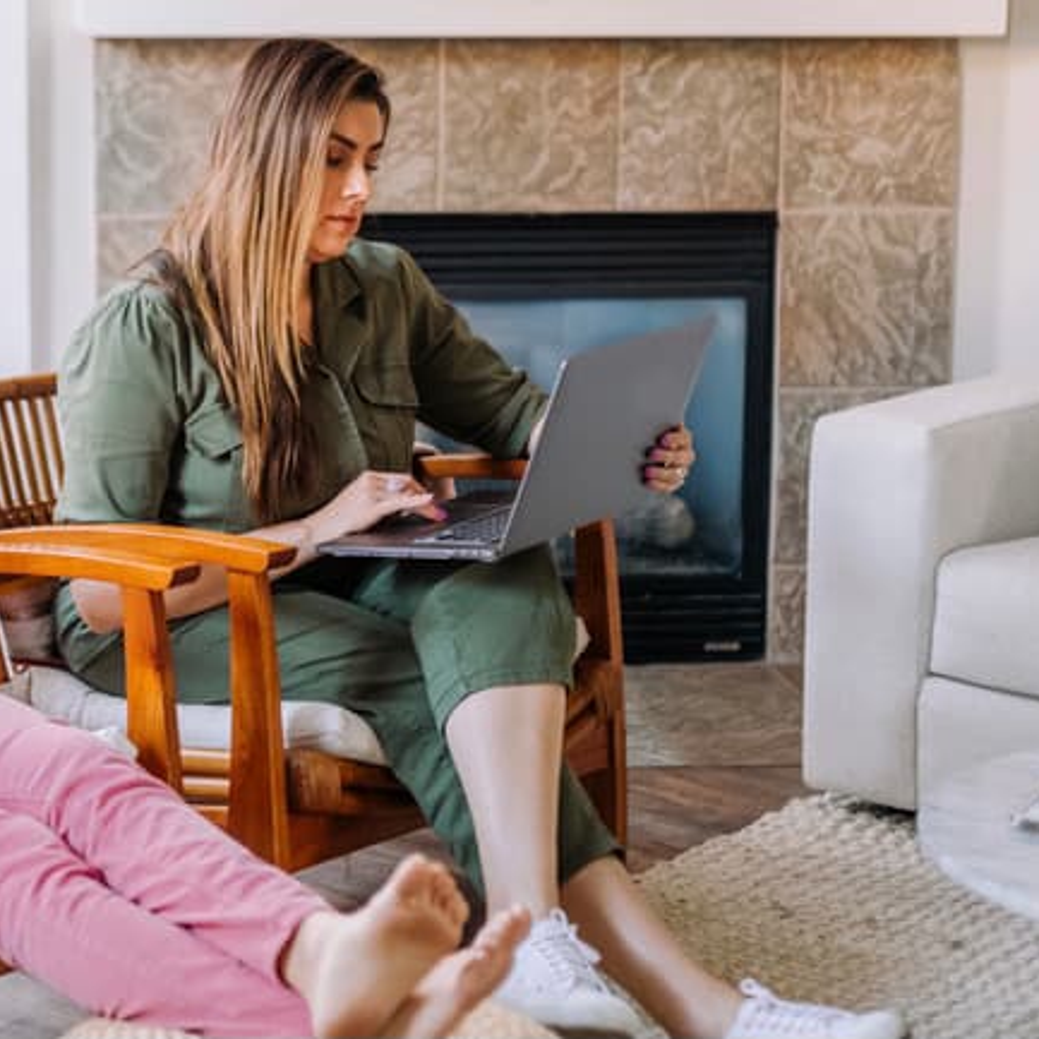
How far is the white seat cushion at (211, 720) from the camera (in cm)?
240.2
